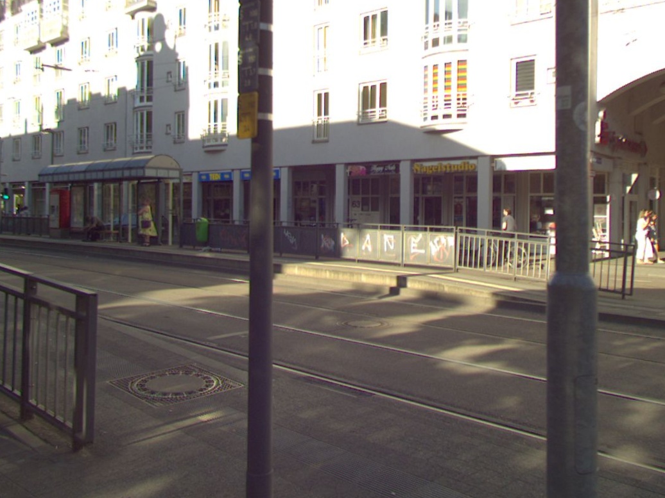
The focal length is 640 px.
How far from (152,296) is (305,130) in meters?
16.8

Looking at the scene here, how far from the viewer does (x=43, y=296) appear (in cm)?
1168

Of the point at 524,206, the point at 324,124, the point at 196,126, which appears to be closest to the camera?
the point at 524,206

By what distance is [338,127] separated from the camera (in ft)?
85.7

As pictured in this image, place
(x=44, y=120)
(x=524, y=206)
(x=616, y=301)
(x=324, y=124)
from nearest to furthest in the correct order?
(x=616, y=301), (x=524, y=206), (x=324, y=124), (x=44, y=120)

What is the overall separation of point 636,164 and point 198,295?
18437mm

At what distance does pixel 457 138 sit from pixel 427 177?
2.95 metres

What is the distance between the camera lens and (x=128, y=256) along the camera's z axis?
19.4 m

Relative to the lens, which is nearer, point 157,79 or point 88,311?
point 88,311

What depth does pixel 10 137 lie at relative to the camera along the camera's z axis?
4765 centimetres

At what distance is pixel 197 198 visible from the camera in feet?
107

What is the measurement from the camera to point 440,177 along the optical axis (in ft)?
84.5

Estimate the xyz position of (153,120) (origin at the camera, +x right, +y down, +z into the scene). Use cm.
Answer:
(-983, -694, 3513)

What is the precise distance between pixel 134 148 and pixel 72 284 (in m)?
24.0

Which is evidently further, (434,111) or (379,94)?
(379,94)

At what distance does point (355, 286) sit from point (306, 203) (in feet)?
63.5

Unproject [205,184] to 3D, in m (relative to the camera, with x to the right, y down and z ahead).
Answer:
(-6.41, -3.20, 32.28)

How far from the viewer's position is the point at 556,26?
2.01 m

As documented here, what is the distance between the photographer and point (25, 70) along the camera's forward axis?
1809 inches

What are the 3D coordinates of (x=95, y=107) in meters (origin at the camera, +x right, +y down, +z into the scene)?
(-14.56, -8.48, 39.30)

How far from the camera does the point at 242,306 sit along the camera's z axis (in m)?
10.6

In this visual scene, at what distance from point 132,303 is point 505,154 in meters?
14.3

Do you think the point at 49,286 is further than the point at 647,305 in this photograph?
Yes
